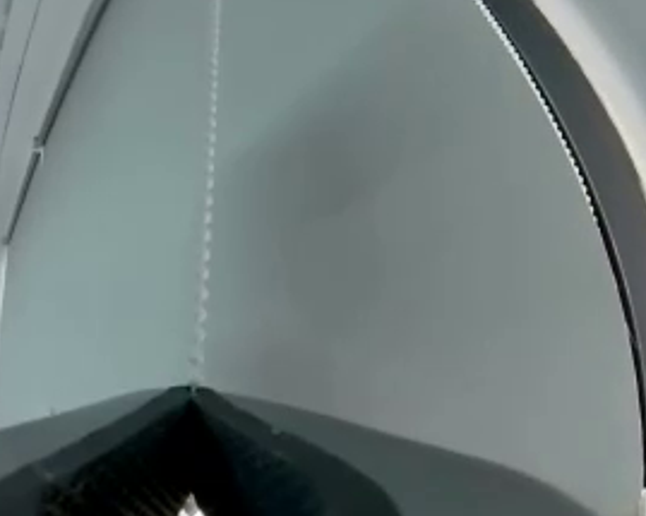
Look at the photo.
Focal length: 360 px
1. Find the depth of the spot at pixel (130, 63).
76.5 centimeters or so.
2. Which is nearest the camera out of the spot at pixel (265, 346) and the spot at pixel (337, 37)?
The spot at pixel (337, 37), it seems.
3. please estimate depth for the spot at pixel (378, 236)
36.7 centimeters, roughly.
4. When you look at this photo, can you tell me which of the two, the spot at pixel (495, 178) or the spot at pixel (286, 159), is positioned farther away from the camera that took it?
The spot at pixel (286, 159) is further.
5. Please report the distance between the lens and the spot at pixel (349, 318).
About 38.4 centimeters.
